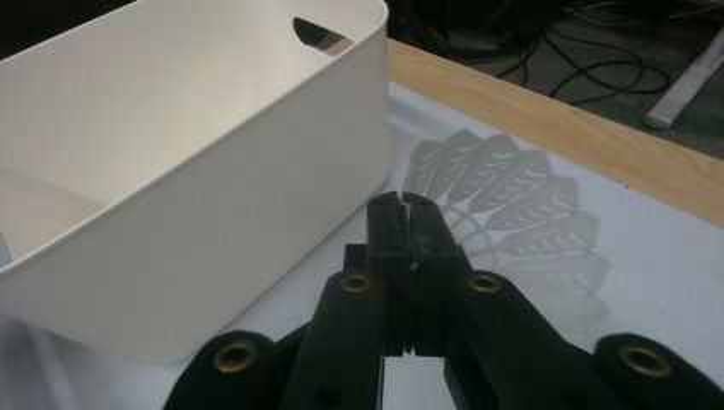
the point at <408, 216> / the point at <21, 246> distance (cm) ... 25.6
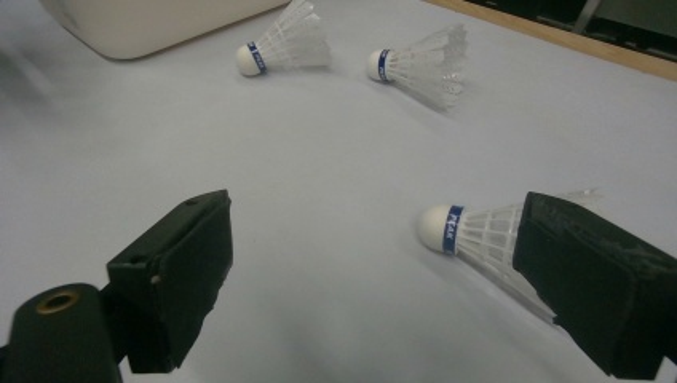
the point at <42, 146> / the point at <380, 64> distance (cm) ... 25.9
